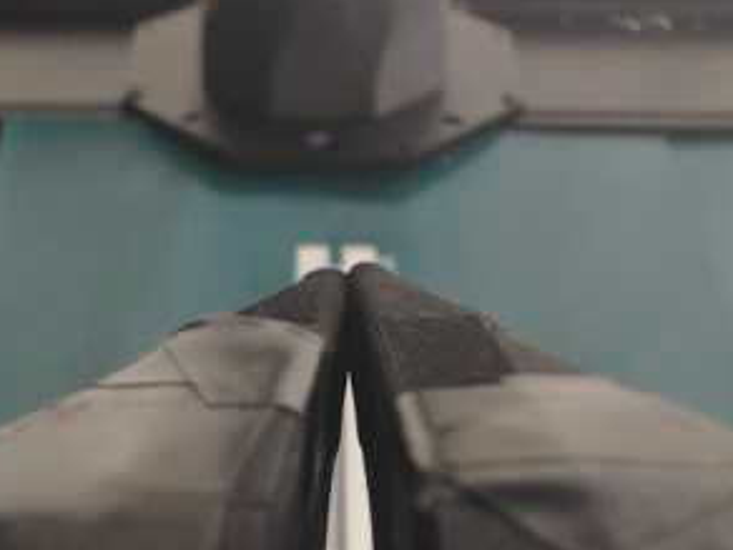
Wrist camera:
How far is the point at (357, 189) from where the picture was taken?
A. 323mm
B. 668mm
B
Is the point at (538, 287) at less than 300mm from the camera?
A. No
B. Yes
A
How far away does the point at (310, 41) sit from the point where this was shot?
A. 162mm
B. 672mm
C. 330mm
B
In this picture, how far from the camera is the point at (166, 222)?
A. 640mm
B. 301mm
A
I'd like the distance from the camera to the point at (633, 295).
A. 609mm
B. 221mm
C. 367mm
A
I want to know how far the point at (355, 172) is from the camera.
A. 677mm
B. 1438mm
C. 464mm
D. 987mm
A
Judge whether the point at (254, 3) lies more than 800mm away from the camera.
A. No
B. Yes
A
